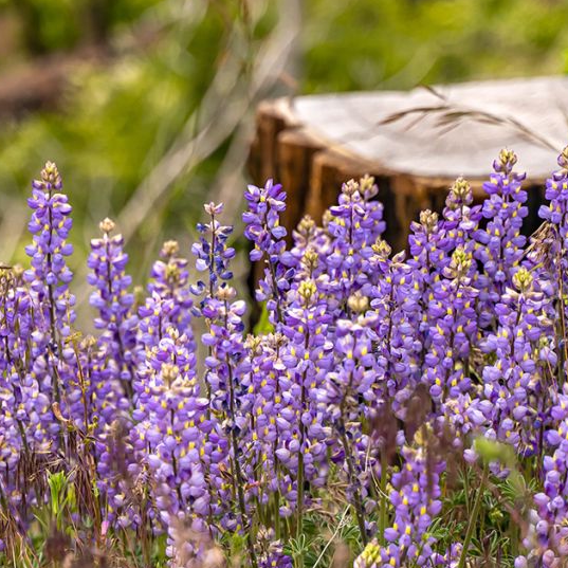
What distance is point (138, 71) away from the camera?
7.32 meters

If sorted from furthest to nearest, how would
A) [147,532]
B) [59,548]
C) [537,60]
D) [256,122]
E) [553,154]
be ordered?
[537,60] > [256,122] > [553,154] > [147,532] > [59,548]

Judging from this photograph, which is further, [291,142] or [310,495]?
[291,142]

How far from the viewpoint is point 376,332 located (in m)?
2.46

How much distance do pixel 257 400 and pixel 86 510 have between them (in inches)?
16.1

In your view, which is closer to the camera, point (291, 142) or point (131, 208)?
point (291, 142)

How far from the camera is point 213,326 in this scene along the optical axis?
2.39 metres

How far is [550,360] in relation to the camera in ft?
7.73

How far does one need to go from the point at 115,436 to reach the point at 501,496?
716mm

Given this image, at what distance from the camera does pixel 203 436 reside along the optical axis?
7.84ft

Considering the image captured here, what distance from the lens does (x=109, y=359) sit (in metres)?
2.78

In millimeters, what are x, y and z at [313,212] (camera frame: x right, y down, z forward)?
(86, -212, 3646)

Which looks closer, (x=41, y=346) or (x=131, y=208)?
(x=41, y=346)

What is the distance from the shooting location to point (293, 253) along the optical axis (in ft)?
8.01

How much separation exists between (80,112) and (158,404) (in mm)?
5671

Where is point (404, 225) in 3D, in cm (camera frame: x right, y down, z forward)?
(33, -16, 342)

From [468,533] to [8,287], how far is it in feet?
3.38

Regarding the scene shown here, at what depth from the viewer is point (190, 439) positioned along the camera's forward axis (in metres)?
2.22

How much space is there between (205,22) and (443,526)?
542cm

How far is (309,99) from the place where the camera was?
4.09m

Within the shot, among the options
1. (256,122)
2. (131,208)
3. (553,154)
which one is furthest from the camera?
(131,208)

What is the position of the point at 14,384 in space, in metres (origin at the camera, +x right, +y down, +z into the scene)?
(-0.56, 0.21, 2.50)

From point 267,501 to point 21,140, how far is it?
5284 millimetres
